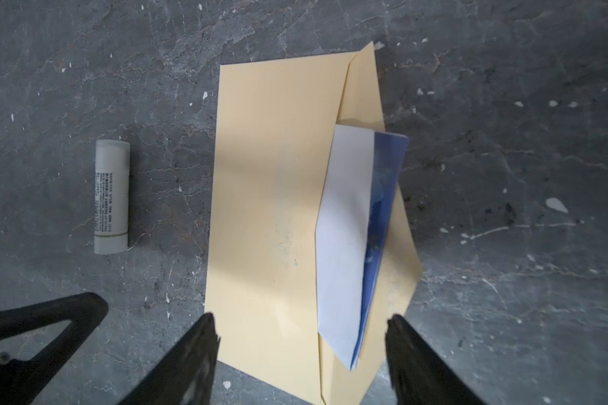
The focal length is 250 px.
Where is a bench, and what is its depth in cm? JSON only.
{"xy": [77, 37], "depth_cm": 27.5}
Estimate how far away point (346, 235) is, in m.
0.15
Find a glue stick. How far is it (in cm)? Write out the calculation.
Position in the image: (112, 196)
Endpoints: (111, 253), (112, 140)
Apparent size = √((112 - 111)² + (253 - 140)²) = 113 px
Real size ≈ 9.6 cm
Depth = focal length × real size / apparent size = 250 × 9.6 / 113 = 21.2 cm
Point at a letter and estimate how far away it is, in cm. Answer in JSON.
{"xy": [347, 230], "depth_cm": 15.5}
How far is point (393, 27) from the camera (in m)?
0.15
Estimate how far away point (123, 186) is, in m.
0.23
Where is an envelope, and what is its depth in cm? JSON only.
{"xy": [270, 175], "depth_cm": 18.2}
